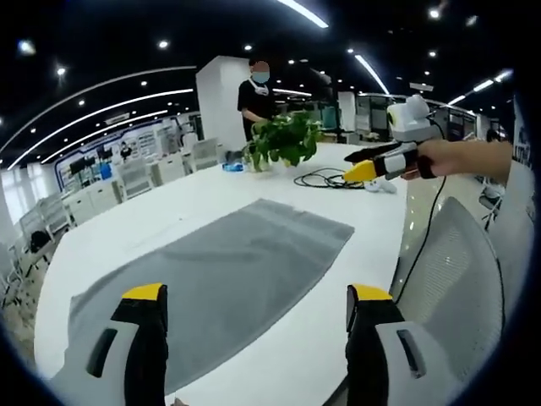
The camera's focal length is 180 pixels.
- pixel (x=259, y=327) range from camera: 0.220 meters
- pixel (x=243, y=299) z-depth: 0.272 meters
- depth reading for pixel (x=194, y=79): 3.812 meters
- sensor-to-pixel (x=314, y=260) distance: 0.338 meters
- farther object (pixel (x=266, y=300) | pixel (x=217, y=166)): pixel (x=217, y=166)
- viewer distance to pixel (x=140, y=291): 0.080 meters
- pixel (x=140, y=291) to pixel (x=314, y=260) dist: 0.317 meters
